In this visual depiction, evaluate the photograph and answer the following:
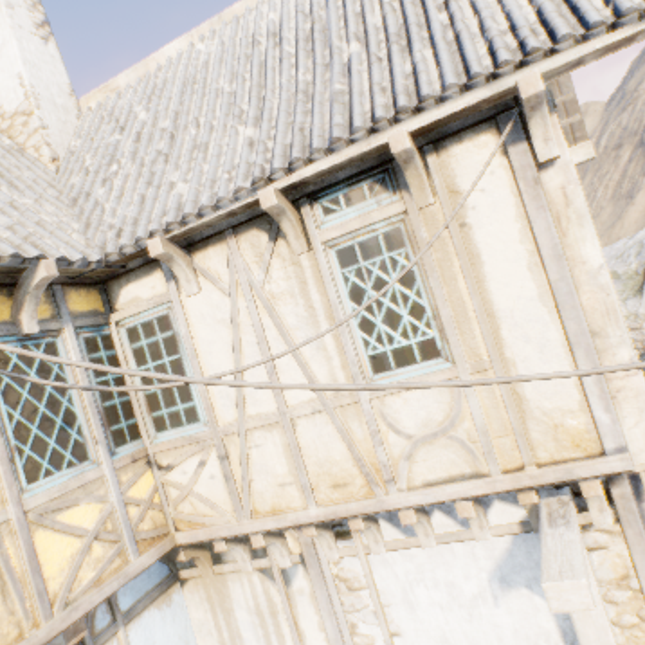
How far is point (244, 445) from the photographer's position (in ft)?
18.2

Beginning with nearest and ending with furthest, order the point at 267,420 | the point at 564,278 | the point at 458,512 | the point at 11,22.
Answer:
the point at 564,278 → the point at 458,512 → the point at 267,420 → the point at 11,22

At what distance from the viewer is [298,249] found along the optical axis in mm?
5170

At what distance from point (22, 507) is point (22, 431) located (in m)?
0.62

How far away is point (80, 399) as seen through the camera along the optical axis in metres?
5.31

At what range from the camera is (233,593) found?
21.1 ft

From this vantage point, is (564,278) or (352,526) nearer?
(564,278)

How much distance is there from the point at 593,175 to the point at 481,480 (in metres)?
76.9

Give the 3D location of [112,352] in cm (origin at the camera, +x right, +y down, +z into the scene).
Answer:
(-222, 31, 591)

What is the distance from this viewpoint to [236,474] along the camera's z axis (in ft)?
18.5

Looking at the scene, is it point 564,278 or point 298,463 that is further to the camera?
point 298,463

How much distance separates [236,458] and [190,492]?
27.1 inches

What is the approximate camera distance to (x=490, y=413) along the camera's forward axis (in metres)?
4.80

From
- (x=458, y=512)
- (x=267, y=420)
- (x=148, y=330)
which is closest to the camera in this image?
(x=458, y=512)

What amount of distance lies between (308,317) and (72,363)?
250 cm

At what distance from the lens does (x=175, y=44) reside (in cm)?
776

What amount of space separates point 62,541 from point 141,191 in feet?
11.2

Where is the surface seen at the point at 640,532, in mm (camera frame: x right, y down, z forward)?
(2641, 1762, 5017)

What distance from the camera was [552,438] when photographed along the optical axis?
184 inches

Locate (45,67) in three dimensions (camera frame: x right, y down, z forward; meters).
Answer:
(-3.91, -3.58, 7.89)

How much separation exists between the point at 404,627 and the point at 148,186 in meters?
5.19

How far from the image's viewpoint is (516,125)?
455cm

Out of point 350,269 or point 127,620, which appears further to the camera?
point 127,620
